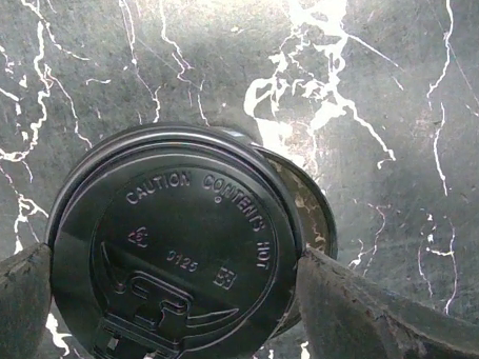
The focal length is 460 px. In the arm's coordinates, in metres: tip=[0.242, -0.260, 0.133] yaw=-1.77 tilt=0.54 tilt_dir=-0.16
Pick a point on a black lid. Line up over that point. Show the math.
Black lid: at (175, 239)
Where the gripper would land: (174, 256)
Offset right in the picture: about 0.002 m
Offset up in the picture: about 0.013 m
Picture right, in the arm's axes = (cos(yaw), sin(yaw)) = (cos(-1.77), sin(-1.77)) = (-0.198, -0.980)
Picture up, in the arm's axes = (-sin(yaw), cos(yaw)) = (0.980, -0.198)
Move = offset right * picture right + offset up * picture up = 0.002 * (-0.198, -0.980) + 0.013 * (0.980, -0.198) = (0.012, -0.005) m
Target = tip + move = (0.242, -0.260) + (0.012, -0.005) = (0.254, -0.265) m
Length of the move = sqrt(0.012^2 + (-0.005)^2) = 0.013 m
Lined up before moving (within 0.02 m)? 0.013 < 0.02, so yes
